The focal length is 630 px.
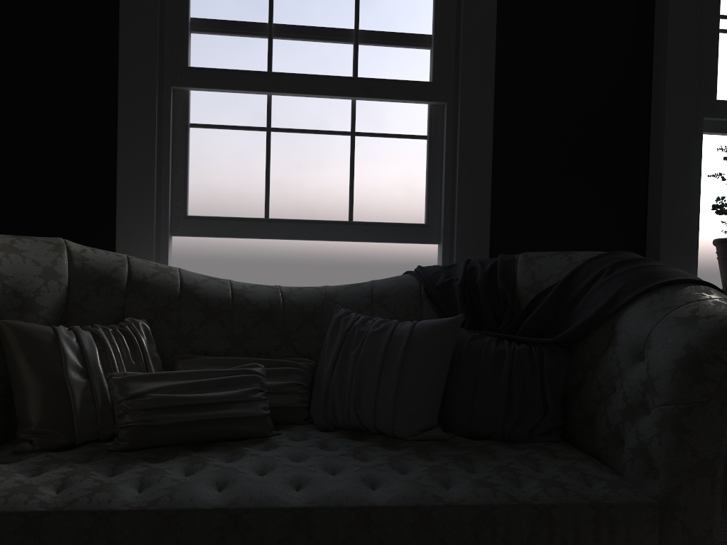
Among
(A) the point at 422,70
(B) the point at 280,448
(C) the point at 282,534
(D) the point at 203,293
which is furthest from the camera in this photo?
(A) the point at 422,70

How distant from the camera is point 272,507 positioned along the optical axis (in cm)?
163

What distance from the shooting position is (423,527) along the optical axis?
1.65 metres

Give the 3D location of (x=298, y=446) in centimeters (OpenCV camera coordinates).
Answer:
(-21, 53, 205)

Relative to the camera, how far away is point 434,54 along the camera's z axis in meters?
3.20

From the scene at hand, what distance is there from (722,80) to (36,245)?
3.47 meters

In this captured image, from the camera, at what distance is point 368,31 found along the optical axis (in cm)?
317

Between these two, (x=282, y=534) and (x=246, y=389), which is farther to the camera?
(x=246, y=389)

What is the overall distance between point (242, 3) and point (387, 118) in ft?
2.96

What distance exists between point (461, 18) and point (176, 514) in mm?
2679

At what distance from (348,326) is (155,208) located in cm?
125

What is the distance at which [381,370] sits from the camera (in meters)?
2.24

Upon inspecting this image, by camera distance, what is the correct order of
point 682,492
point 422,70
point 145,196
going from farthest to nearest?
point 422,70, point 145,196, point 682,492

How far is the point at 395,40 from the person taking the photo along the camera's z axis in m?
3.19

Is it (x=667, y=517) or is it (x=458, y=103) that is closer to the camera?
(x=667, y=517)

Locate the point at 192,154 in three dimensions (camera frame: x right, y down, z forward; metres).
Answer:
(-0.86, -0.65, 3.14)

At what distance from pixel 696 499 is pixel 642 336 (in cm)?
50

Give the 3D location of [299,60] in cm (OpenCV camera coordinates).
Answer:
(-32, -112, 314)

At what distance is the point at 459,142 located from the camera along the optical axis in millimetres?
3190

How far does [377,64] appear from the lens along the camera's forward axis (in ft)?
10.4

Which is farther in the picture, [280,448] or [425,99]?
[425,99]

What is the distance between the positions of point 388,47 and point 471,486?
2280 mm

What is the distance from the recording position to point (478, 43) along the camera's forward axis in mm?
3187
